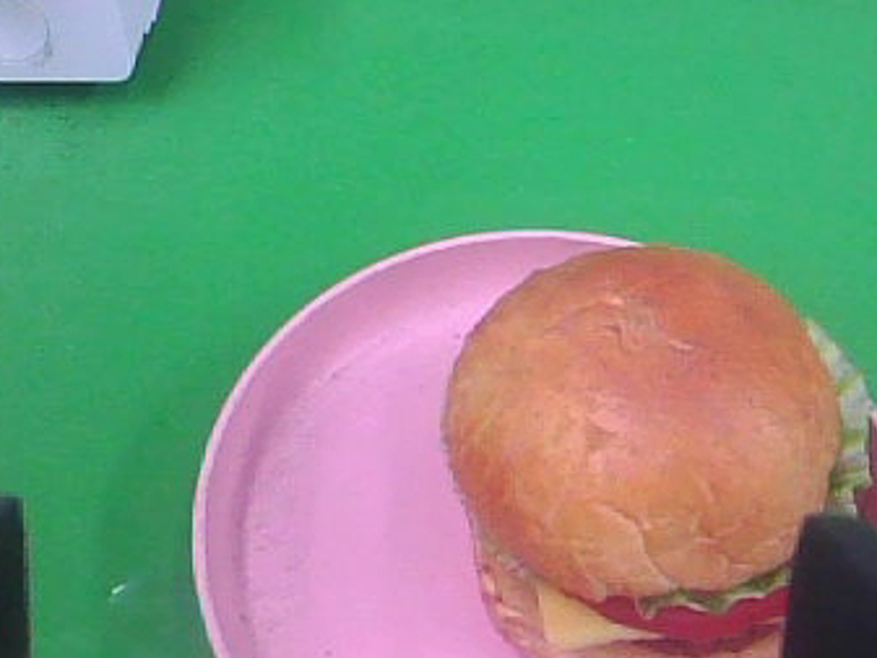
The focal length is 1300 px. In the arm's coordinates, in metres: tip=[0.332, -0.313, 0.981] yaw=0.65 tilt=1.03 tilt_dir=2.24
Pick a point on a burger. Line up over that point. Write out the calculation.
Burger: pixel (641, 435)
Going straight down, the gripper lands: below the picture
Offset right in the picture: about 0.051 m
Offset up in the picture: about 0.107 m
Picture right, in the arm's axes = (cos(yaw), sin(yaw)) = (cos(0.65), sin(0.65)) = (0.796, 0.605)
Picture up, in the arm's axes = (-sin(yaw), cos(yaw)) = (-0.605, 0.796)
Move = offset right * picture right + offset up * picture up = 0.051 * (0.796, 0.605) + 0.107 * (-0.605, 0.796) = (-0.024, 0.116) m
Target = tip + move = (0.332, -0.313) + (-0.024, 0.116) = (0.308, -0.197) m
Length of the move = sqrt((-0.024)^2 + 0.116^2) = 0.118 m
Lined up already (within 0.02 m)? 0.118 >= 0.02, so no
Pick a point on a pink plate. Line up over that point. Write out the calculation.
Pink plate: pixel (344, 591)
Going straight down, the gripper lands: below the picture
Offset right in the picture: about -0.024 m
Offset up in the picture: about 0.110 m
Picture right, in the arm's axes = (cos(yaw), sin(yaw)) = (cos(0.65), sin(0.65)) = (0.796, 0.605)
Picture up, in the arm's axes = (-sin(yaw), cos(yaw)) = (-0.605, 0.796)
Move = offset right * picture right + offset up * picture up = -0.024 * (0.796, 0.605) + 0.110 * (-0.605, 0.796) = (-0.086, 0.073) m
Target = tip + move = (0.332, -0.313) + (-0.086, 0.073) = (0.246, -0.240) m
Length of the move = sqrt((-0.086)^2 + 0.073^2) = 0.113 m
Lined up already (within 0.02 m)? 0.113 >= 0.02, so no
